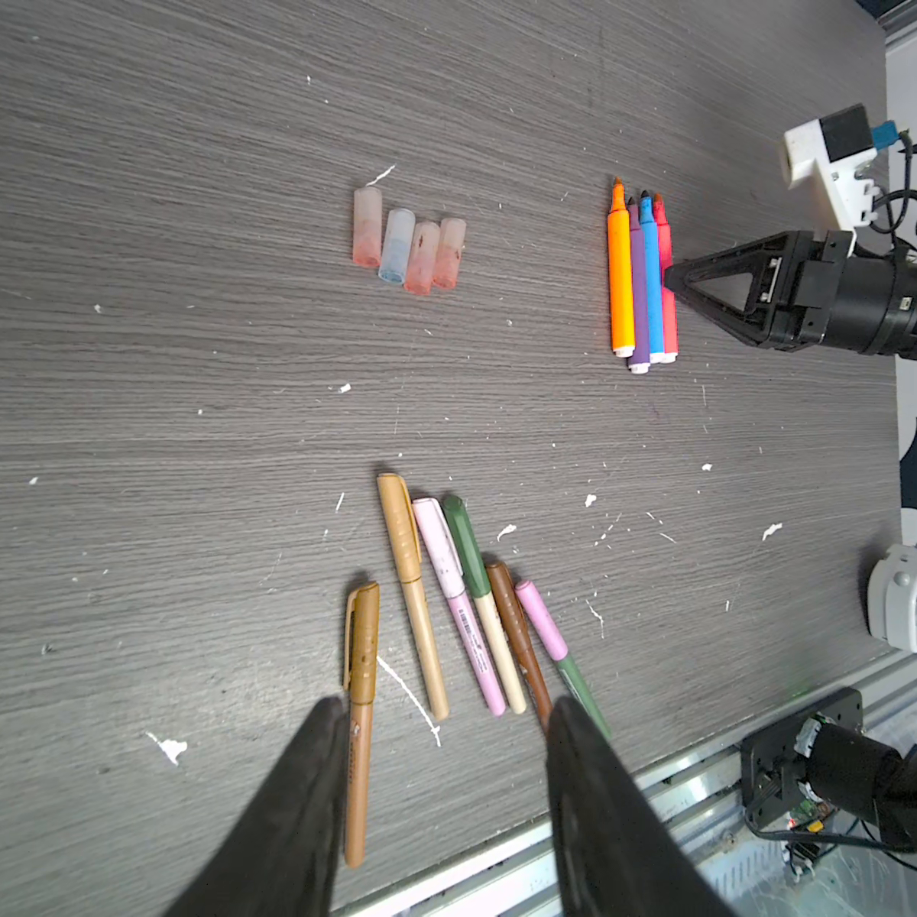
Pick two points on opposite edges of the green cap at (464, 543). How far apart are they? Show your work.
Physical size ≈ 6.0 cm
Endpoints: (450, 495), (481, 597)
Size in the image = sqrt((481 - 450)^2 + (597 - 495)^2) = 107 px
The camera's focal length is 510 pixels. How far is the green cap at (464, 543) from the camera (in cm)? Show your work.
Depth = focal length * physical size / size in the image = 510 * 6.0 / 107 = 28.6 cm
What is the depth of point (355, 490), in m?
0.283
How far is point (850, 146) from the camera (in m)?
0.332
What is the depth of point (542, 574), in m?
0.346
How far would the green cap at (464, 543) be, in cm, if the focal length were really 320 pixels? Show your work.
Depth = focal length * physical size / size in the image = 320 * 6.0 / 107 = 17.9 cm
